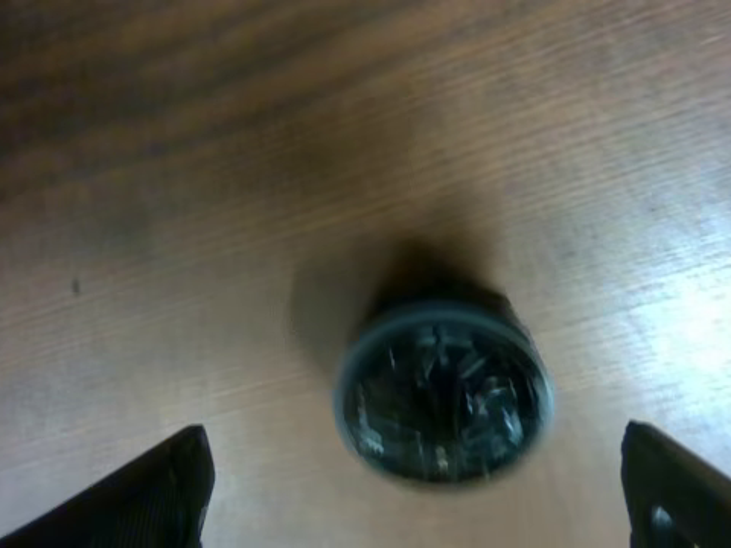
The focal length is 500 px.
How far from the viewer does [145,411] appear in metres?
0.158

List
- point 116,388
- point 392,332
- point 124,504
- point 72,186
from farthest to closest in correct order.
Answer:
point 116,388
point 72,186
point 392,332
point 124,504

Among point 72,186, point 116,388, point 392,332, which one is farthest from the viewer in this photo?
point 116,388

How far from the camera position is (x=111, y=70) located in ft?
0.393

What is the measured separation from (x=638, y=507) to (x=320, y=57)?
111 mm

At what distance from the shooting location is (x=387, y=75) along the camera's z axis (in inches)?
4.41

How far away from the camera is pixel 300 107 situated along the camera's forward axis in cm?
11.7

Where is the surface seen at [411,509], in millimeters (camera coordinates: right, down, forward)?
(16, 77, 160)

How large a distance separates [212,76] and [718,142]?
118 millimetres

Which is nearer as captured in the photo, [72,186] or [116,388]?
[72,186]

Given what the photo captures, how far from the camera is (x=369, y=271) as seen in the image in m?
0.131

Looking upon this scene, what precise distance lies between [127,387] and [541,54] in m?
0.147

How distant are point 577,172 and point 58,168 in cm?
12.9

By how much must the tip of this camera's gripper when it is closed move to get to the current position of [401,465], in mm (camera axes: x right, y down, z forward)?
(2, 14, 30)

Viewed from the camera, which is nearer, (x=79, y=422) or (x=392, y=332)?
(x=392, y=332)

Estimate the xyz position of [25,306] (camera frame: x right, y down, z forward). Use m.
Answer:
(-0.097, 0.009, 0.148)

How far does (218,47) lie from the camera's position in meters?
0.115

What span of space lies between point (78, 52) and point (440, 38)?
84mm

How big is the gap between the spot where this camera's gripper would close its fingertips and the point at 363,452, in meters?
0.033

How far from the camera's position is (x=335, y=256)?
0.130m

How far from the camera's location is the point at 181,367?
150 mm

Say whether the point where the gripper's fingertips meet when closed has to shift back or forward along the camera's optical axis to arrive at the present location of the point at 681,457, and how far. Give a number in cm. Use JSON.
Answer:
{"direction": "back", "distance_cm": 2.3}

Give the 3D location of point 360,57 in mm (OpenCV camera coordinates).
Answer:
(-1, -49, 111)

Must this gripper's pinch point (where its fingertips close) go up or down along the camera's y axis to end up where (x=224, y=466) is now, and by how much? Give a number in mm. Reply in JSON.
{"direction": "down", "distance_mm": 27}

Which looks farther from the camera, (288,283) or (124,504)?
(288,283)

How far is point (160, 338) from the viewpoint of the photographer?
0.481ft
